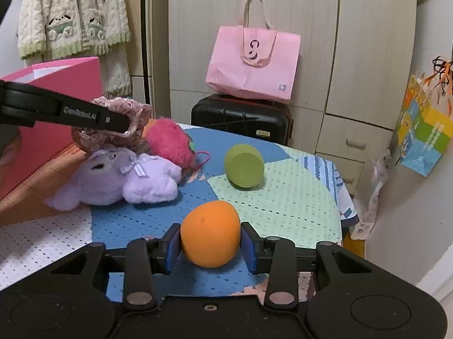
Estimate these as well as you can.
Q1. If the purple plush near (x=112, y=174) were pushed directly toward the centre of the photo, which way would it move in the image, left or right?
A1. right

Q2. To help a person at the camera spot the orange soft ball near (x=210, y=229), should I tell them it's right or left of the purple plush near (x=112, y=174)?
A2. right

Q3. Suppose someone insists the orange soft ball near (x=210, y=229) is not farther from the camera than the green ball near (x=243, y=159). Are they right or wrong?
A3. right

